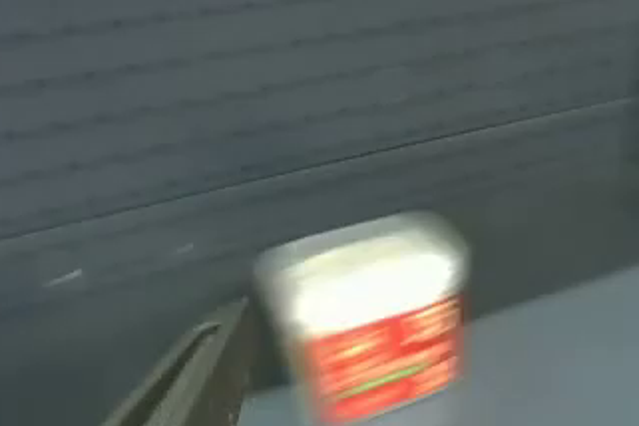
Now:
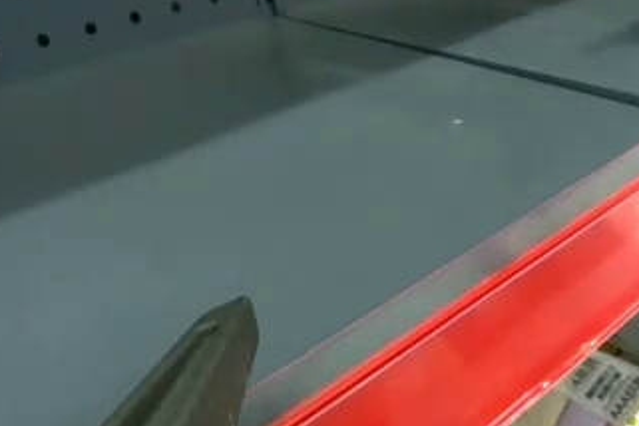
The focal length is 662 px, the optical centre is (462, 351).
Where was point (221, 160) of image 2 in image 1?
[619, 289]
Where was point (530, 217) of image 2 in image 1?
out of view
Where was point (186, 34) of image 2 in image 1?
[570, 162]
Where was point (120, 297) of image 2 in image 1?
[582, 372]
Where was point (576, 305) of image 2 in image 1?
out of view
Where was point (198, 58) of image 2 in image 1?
[584, 190]
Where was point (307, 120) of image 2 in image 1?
out of view
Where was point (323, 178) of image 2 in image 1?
out of view
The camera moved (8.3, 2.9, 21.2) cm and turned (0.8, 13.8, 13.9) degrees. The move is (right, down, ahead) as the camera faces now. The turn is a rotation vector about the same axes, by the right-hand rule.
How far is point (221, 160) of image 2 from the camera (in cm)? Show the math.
Match in image 1: (619, 289)
Lens distortion: small
With the camera's turn undone = (619, 289) rotated by (-0.8, -13.8, -13.9) degrees = (440, 284)
Disparity in x = 440 - 221 = 219 px
Pixels from centre = 440 - 462 = -22 px
Depth = (focal length * move right - pixels from centre * move ahead) / disparity = (662 * 8.3 - (-22) * 21.2) / 219 = (5494.6 - (-466.4)) / 219 = 5961 / 219 = 27.2 cm
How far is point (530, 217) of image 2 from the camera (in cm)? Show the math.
Match in image 1: out of view, so can't triangulate
Estimated depth: about 20.6 cm
